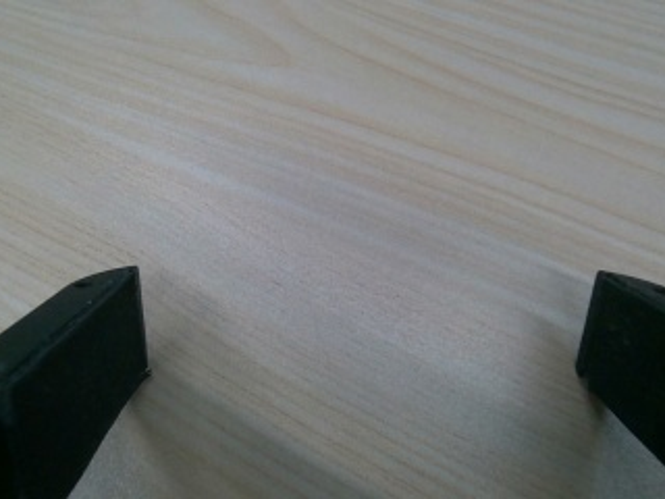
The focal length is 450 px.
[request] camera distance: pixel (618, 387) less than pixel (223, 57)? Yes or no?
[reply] Yes.
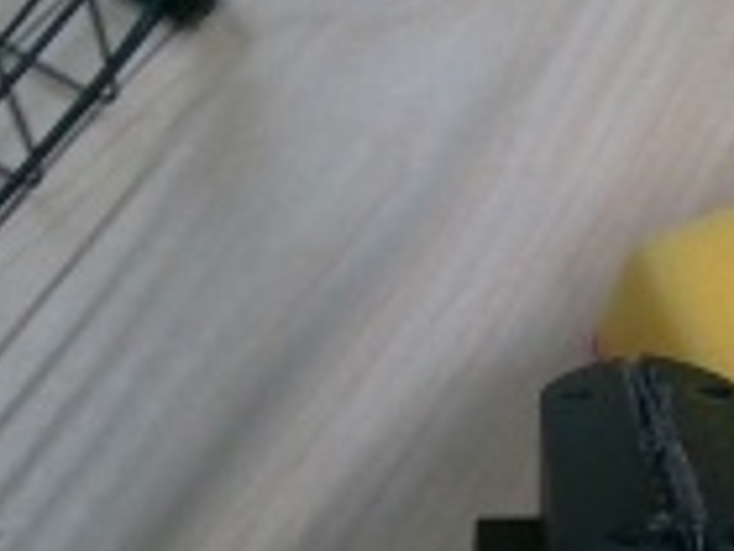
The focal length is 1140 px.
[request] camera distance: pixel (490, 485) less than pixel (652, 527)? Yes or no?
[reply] No.
